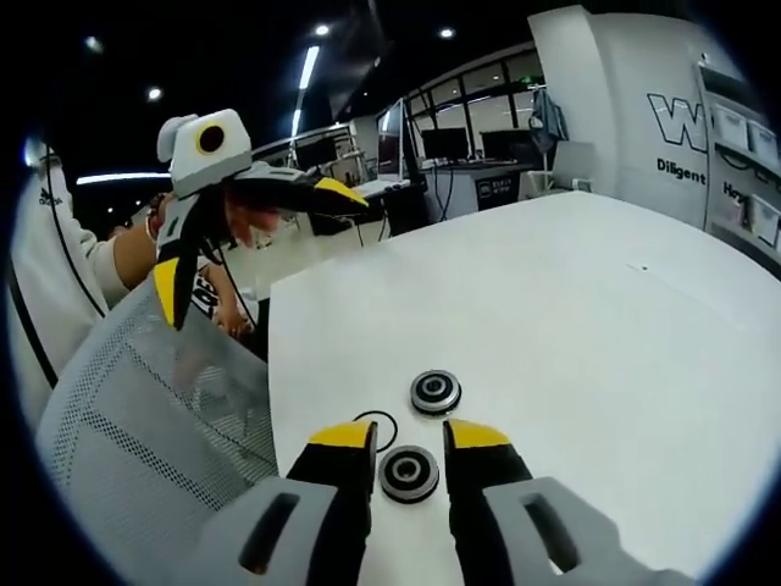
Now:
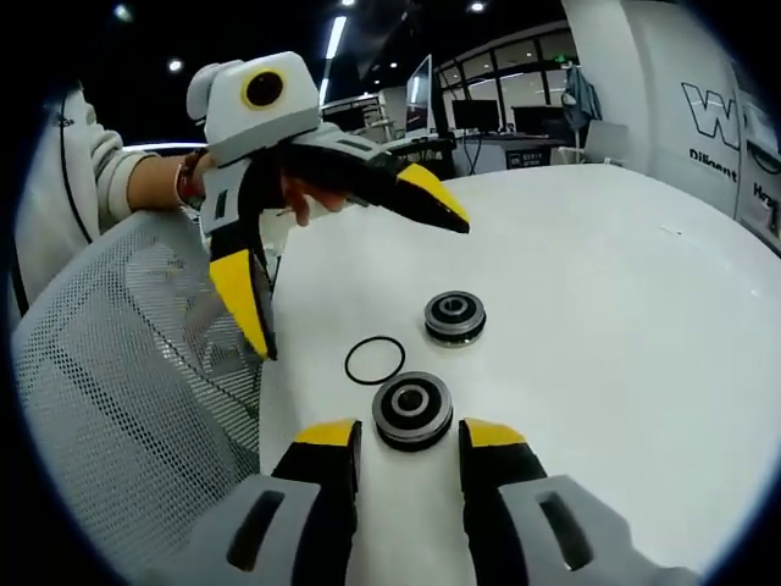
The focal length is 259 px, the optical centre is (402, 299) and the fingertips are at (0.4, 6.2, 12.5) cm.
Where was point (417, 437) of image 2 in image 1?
[414, 495]
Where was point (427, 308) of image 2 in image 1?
[412, 387]
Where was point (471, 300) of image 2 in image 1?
[448, 379]
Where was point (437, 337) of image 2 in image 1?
[422, 412]
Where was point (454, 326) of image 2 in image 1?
[436, 404]
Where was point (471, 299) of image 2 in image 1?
[448, 378]
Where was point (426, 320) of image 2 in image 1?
[412, 398]
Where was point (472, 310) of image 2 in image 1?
[450, 388]
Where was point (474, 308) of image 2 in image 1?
[451, 386]
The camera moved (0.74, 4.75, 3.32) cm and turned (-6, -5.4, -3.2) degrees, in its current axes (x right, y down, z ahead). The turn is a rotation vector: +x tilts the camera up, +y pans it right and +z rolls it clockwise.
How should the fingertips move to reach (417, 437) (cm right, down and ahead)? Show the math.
Same point in image 1: (414, 495)
Lens distortion: too large to triangulate
Depth ≈ 11.1 cm
Right of the camera ≈ 0.7 cm
Down from the camera ≈ 6.6 cm
Offset = (right, down, depth) - fingertips = (0.7, 6.6, 11.1) - (0.4, 6.2, 12.5) = (0.3, 0.4, -1.4) cm
Would closing now pinch that exact spot? yes
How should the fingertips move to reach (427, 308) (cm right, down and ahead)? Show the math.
Same point in image 1: (412, 387)
Lens distortion: too large to triangulate
Depth ≈ 18.2 cm
Right of the camera = (x - centre x) * depth / focal length = (427 - 402) * 18.2 / 259 = 1.8 cm
Down from the camera = (y - centre y) * depth / focal length = (308 - 299) * 18.2 / 259 = 0.6 cm
Offset = (right, down, depth) - fingertips = (1.8, 0.6, 18.2) - (0.4, 6.2, 12.5) = (1.4, -5.6, 5.7) cm
Would closing now pinch that exact spot? no
